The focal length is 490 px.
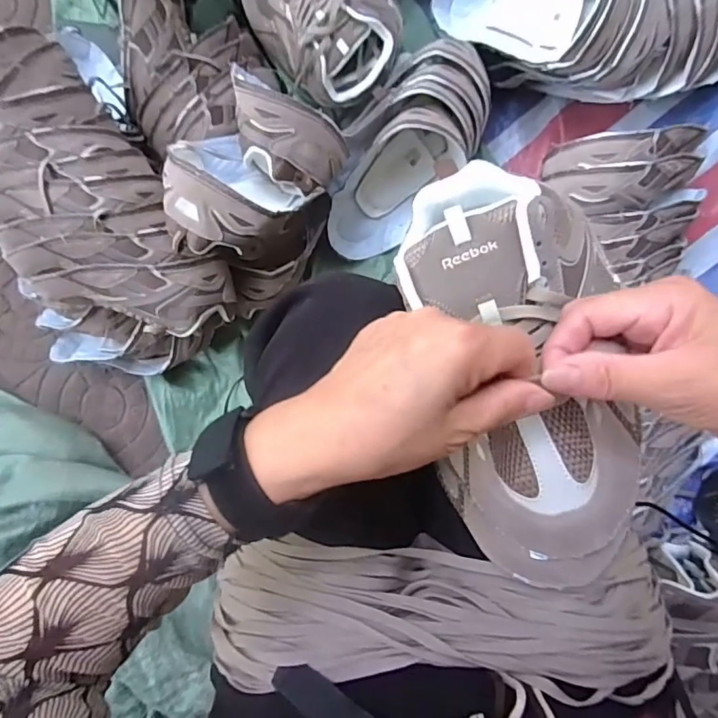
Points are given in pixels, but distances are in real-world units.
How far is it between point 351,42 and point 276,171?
0.818 ft

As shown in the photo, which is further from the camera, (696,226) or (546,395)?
(696,226)

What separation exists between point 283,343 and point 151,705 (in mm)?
694

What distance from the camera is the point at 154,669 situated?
28.34 inches

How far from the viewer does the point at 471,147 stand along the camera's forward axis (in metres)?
0.74

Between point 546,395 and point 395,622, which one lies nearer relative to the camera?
point 546,395

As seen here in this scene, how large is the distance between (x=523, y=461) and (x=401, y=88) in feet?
1.99

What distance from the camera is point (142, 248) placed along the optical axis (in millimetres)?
604

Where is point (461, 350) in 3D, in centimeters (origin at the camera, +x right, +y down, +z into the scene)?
(4.4, -0.4, 20.8)

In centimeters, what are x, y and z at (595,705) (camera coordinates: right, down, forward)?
(15.1, 22.1, 31.0)

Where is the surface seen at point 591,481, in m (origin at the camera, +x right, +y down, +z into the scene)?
(0.132, 0.070, 0.275)

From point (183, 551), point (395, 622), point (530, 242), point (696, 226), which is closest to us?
point (183, 551)

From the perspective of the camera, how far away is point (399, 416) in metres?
0.21

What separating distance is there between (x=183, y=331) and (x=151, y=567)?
0.49 meters

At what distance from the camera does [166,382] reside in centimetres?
80.4

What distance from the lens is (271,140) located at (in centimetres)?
57.0

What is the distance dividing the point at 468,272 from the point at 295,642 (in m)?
0.27

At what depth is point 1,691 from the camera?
0.20 meters

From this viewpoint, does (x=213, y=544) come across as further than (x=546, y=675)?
No

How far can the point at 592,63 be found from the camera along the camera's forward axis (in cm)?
66.8

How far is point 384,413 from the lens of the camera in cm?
20.7

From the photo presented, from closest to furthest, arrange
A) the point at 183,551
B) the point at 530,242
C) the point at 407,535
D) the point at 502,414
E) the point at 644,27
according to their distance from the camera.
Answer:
1. the point at 183,551
2. the point at 502,414
3. the point at 530,242
4. the point at 407,535
5. the point at 644,27

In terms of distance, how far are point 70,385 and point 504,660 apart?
0.84 m
